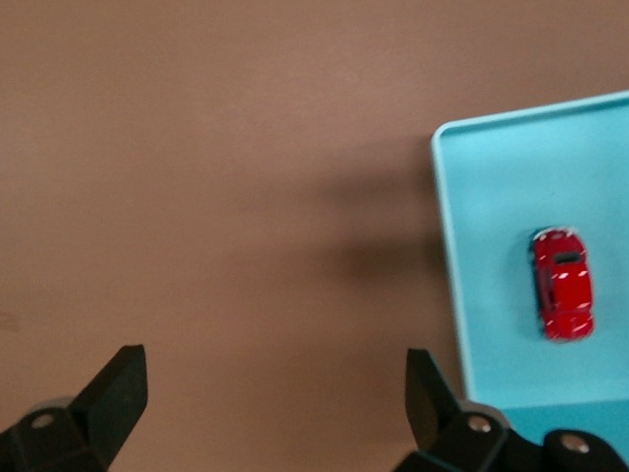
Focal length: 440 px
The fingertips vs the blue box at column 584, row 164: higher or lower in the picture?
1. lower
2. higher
1
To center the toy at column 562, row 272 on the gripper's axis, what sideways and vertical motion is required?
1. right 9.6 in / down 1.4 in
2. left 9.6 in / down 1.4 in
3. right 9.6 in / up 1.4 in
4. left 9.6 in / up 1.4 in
1
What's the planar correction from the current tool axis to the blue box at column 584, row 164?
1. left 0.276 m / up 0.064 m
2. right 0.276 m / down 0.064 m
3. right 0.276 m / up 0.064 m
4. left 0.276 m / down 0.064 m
3
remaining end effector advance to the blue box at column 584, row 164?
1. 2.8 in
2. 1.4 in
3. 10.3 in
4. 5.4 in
3
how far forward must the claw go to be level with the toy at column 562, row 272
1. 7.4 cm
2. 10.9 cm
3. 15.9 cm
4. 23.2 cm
4
